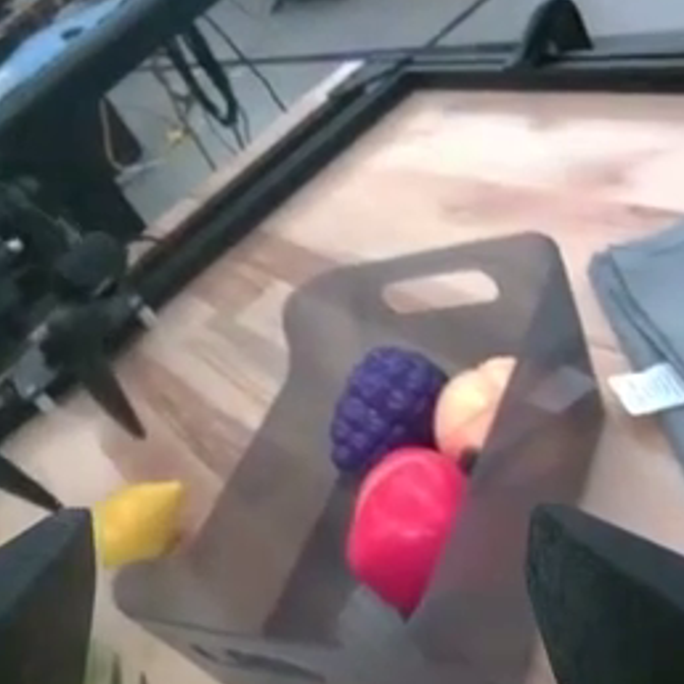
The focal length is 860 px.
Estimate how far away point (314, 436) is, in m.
0.42
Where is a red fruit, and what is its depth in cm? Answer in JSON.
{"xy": [414, 486], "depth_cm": 32.2}
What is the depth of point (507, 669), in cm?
28.5
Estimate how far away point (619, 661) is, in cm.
8.4
